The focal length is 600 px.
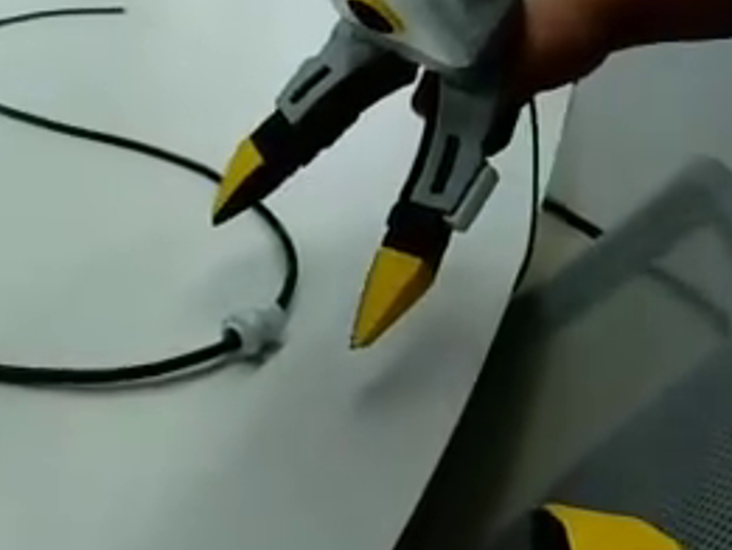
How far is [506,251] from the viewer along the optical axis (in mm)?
479

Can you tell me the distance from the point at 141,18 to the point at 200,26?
0.07 meters

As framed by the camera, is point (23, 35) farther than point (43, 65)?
Yes

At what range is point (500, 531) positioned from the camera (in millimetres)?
273

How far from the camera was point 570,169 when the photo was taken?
257.5cm

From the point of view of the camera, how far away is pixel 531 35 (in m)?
0.27

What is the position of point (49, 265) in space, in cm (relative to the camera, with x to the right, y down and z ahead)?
(-16.7, -0.5, 28.4)

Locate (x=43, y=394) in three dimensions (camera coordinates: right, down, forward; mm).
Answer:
(-136, 53, 224)

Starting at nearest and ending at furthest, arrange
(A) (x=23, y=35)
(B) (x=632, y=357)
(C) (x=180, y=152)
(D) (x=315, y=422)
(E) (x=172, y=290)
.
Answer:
(D) (x=315, y=422) → (E) (x=172, y=290) → (B) (x=632, y=357) → (C) (x=180, y=152) → (A) (x=23, y=35)

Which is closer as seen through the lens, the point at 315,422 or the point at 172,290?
the point at 315,422

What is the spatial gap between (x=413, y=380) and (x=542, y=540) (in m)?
0.22

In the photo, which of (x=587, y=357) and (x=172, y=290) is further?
(x=587, y=357)

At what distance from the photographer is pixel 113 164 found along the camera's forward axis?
0.38 meters

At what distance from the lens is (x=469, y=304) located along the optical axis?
39.8cm

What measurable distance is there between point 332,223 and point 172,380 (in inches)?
7.47

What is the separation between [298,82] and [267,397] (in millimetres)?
157

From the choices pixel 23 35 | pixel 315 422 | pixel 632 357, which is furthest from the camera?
pixel 23 35

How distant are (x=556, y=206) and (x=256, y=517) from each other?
265.8 cm

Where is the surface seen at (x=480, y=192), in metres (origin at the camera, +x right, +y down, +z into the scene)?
(0.052, -0.036, 0.261)

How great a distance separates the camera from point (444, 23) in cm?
21.8

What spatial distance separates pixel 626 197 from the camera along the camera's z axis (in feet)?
8.27

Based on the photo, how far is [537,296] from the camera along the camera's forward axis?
1.429ft

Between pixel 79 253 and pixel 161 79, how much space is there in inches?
10.91
